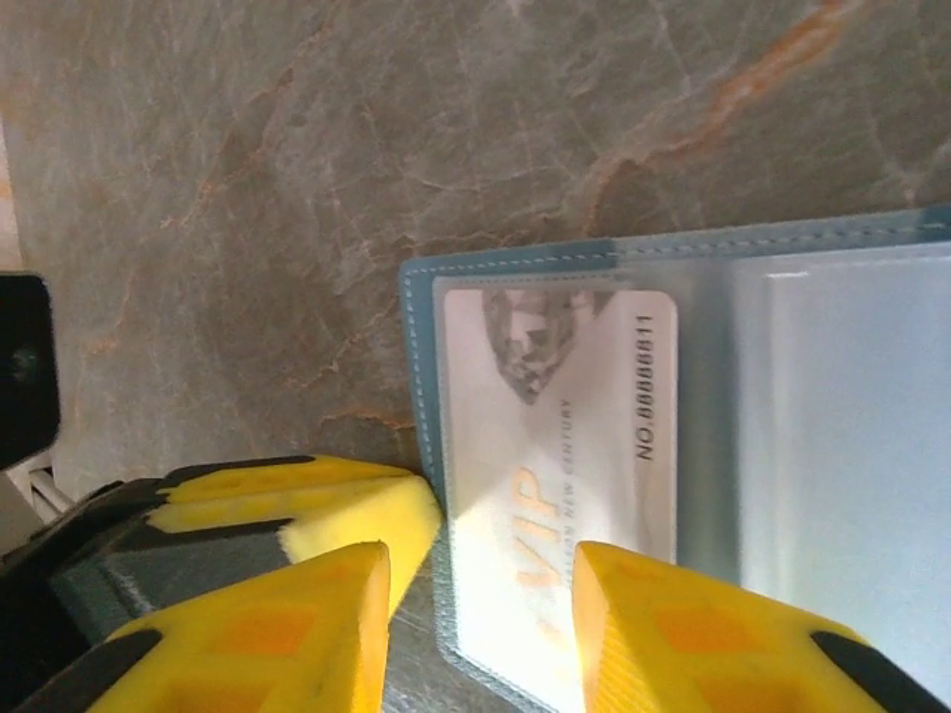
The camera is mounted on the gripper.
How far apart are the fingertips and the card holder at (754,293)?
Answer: 61 millimeters
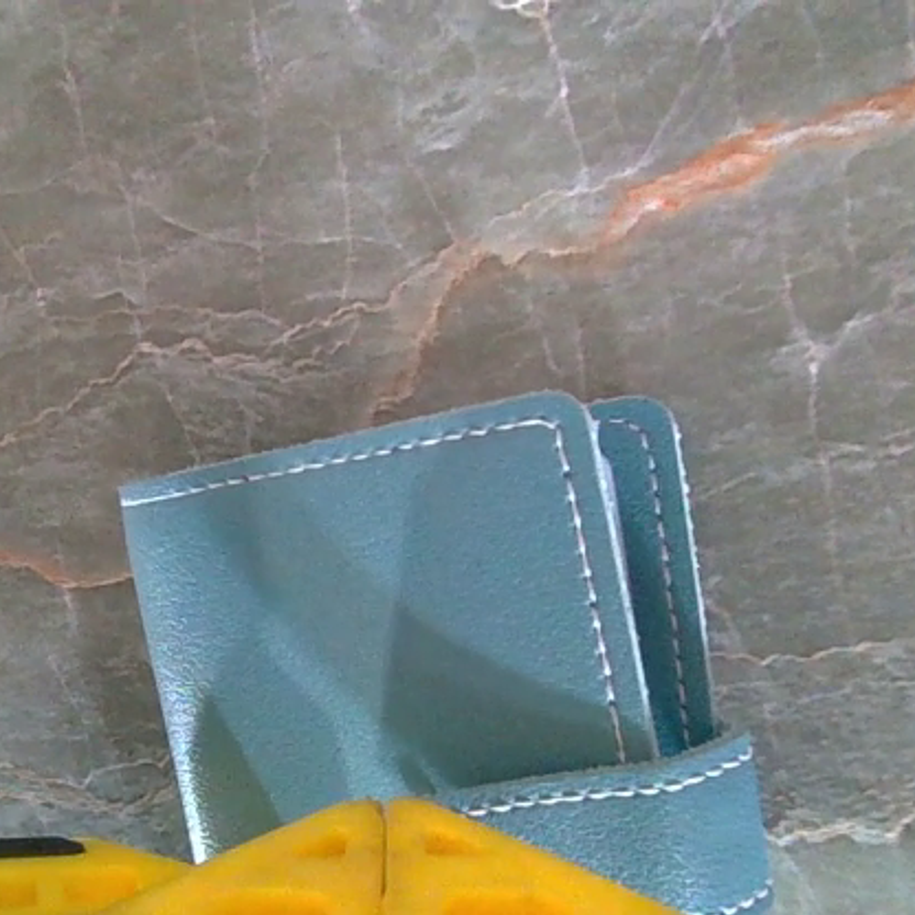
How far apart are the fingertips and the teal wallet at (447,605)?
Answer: 28 millimeters
